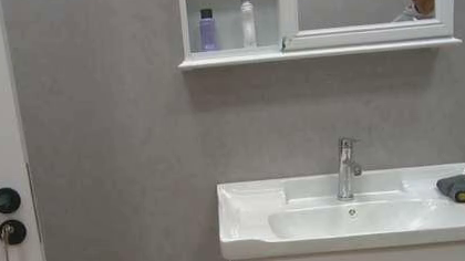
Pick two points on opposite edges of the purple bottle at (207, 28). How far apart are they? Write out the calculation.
Actual size ≈ 11.6 cm
Edges: (206, 9), (209, 49)
Size in pixels = √((209 − 206)² + (49 − 9)²) = 40 px
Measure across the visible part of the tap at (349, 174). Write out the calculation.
Actual size ≈ 18.9 cm
Edges: (349, 199), (350, 139)
Size in pixels = √((350 − 349)² + (199 − 139)²) = 60 px
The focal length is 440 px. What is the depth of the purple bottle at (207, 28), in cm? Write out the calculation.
Distance = focal length × actual size ÷ size in pixels = 440 × 11.6 ÷ 40 = 127.6 cm
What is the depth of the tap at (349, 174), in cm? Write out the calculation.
Distance = focal length × actual size ÷ size in pixels = 440 × 18.9 ÷ 60 = 138.6 cm
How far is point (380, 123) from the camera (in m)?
1.381
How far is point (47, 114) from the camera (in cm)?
138.1
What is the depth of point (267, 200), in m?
1.369
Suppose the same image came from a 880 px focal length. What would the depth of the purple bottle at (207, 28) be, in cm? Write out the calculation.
Distance = focal length × actual size ÷ size in pixels = 880 × 11.6 ÷ 40 = 255.2 cm
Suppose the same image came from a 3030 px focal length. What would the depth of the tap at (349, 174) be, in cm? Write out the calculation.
Distance = focal length × actual size ÷ size in pixels = 3030 × 18.9 ÷ 60 = 954.4 cm
